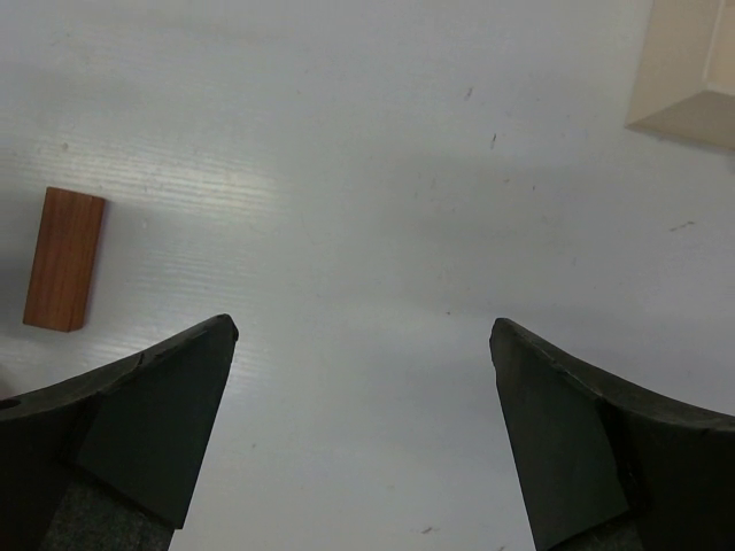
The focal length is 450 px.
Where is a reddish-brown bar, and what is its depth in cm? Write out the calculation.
Location: (72, 215)
Opposite edges: (52, 328), (76, 193)
Apparent size = sqrt((76 - 52)^2 + (328 - 193)^2) = 137 px
Real size ≈ 8.7 cm
Distance = focal length * real size / apparent size = 450 * 8.7 / 137 = 28.6 cm
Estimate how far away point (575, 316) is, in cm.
31.9
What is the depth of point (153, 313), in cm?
30.2
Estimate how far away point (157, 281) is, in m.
0.301
